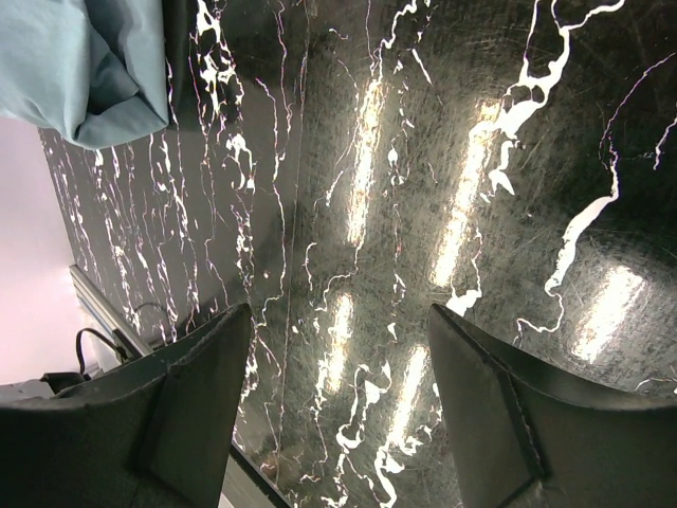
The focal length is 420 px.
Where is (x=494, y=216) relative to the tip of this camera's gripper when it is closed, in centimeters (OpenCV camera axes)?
(7.0, -3.8, 3.7)

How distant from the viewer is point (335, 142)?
235 millimetres

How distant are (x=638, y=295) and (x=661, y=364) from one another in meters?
0.029

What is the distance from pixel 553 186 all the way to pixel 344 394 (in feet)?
0.711

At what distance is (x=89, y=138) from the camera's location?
334mm

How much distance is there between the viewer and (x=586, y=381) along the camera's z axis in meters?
0.081

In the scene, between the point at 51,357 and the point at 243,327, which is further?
the point at 51,357

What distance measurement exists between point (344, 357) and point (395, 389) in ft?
0.147

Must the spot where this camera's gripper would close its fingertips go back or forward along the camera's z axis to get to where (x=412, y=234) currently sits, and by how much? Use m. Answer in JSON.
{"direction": "forward", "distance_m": 0.072}

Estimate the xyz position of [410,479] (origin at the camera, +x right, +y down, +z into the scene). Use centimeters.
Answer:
(4.9, 15.9, 29.6)

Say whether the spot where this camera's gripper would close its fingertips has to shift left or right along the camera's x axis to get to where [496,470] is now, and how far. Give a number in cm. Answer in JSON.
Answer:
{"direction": "right", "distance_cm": 3.4}

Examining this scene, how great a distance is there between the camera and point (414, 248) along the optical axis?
223 mm

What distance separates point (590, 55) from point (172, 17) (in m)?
0.283

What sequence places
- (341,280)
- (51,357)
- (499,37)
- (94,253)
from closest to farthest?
1. (499,37)
2. (341,280)
3. (94,253)
4. (51,357)

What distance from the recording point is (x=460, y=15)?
0.166 meters

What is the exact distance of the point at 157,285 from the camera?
1.687ft

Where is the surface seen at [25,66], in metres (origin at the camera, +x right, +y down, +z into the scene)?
(-0.232, -0.141, 0.300)

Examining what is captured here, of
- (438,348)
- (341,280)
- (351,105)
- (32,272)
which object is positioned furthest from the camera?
(32,272)

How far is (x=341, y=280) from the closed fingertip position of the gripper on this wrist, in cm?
12.4

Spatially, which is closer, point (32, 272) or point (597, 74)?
point (597, 74)

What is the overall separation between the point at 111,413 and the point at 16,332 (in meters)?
0.977

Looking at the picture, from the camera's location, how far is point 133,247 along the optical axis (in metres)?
0.525

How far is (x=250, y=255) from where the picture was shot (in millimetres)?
339

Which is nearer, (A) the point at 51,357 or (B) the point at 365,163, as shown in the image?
(B) the point at 365,163

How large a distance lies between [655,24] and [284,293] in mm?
263

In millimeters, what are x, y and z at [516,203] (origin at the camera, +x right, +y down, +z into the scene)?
(75, -23, 177)

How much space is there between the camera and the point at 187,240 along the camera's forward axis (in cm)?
41.0
